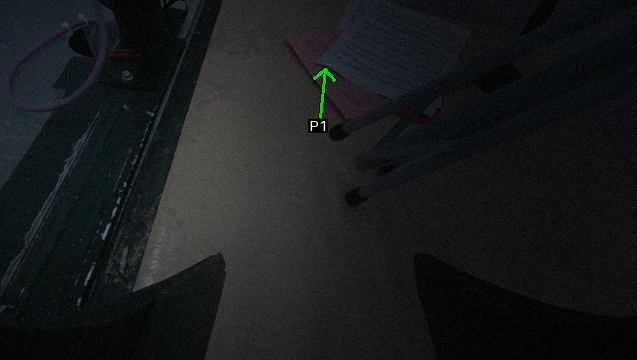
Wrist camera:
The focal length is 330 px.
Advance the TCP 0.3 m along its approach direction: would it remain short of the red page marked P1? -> yes
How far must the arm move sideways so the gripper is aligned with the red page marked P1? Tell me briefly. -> Maybe 0.009 m to the right.
